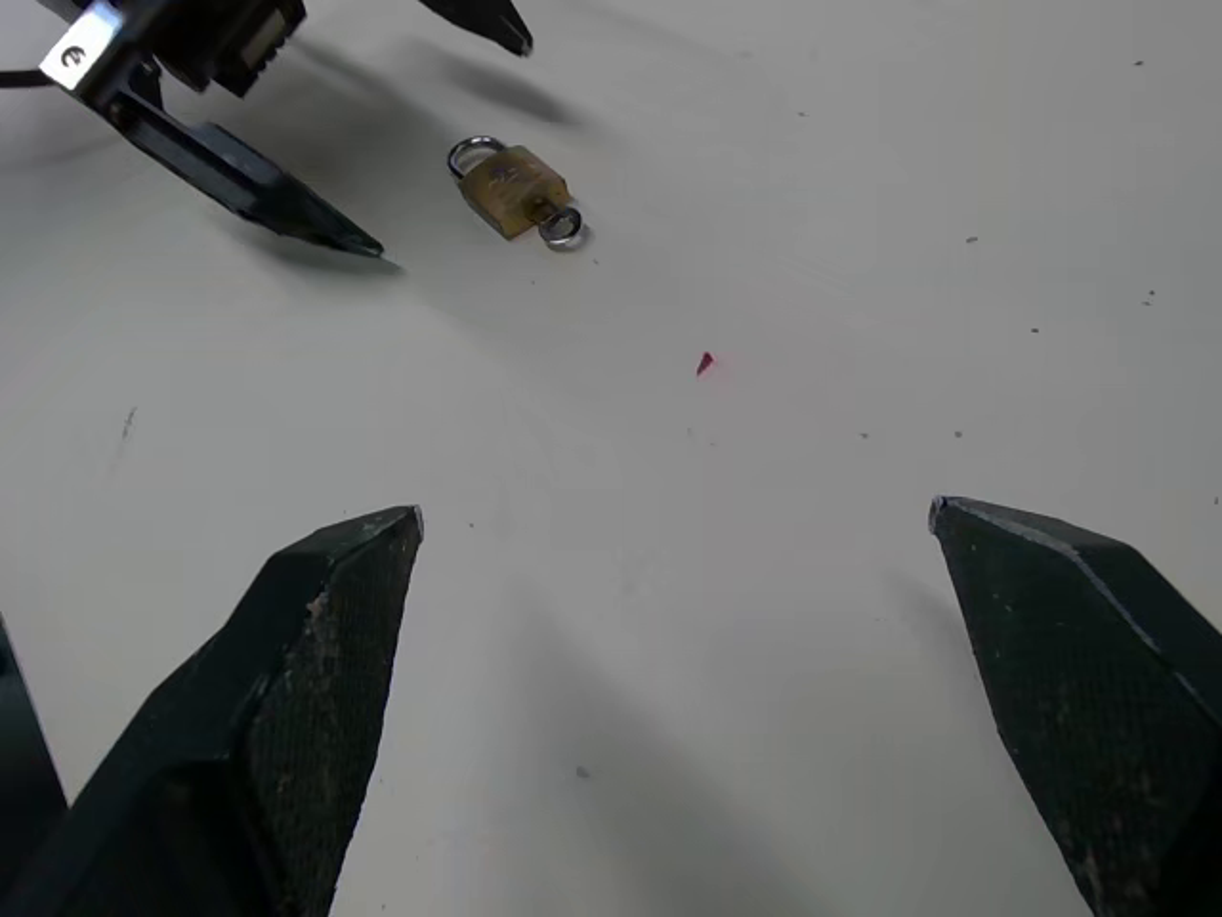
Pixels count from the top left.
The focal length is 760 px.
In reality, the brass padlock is 2.4 centimeters wide.
